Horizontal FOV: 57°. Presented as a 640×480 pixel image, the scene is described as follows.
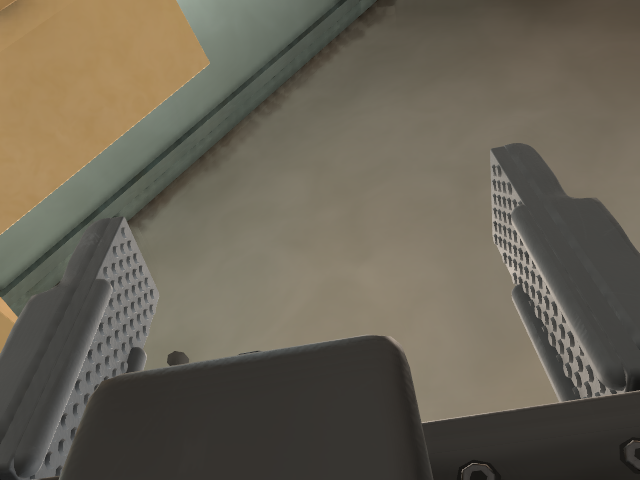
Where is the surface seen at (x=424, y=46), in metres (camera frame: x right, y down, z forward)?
(0.539, -0.998, 3.029)

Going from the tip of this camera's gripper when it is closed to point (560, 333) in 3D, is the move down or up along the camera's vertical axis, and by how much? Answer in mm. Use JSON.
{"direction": "down", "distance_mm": 22}

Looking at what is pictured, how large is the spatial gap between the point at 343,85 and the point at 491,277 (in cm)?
151.4

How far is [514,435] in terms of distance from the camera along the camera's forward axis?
0.225ft

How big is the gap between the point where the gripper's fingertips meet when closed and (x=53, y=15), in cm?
76.3

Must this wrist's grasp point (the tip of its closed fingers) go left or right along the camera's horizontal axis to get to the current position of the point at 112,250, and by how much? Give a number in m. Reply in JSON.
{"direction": "left", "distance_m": 0.049}

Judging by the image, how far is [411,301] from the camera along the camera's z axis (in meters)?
1.98

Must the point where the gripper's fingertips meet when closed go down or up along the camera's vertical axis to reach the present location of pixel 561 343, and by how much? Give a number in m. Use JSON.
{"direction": "down", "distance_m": 0.024}

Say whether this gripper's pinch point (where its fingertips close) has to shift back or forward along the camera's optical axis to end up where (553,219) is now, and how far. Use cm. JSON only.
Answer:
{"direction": "back", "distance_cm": 4.1}

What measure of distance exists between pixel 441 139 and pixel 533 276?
2.45 meters

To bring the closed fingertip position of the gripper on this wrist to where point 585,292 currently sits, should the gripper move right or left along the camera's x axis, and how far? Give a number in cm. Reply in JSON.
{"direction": "right", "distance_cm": 4.7}

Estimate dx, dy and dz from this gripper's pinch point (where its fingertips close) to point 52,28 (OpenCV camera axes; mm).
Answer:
(-351, -276, 617)

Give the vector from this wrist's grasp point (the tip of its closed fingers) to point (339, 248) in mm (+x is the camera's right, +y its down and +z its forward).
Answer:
(77, 36, 2105)

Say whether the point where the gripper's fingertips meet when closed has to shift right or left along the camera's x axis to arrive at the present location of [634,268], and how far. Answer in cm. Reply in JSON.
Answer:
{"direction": "right", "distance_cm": 5.6}

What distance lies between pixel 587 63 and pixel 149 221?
2091 millimetres

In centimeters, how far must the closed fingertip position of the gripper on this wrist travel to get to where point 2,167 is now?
76.6

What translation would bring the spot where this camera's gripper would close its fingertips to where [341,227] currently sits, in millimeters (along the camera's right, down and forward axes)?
(88, -46, 2180)

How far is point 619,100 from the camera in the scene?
89.68 inches

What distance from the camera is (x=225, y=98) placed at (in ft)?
10.01

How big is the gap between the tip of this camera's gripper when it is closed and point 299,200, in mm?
2391
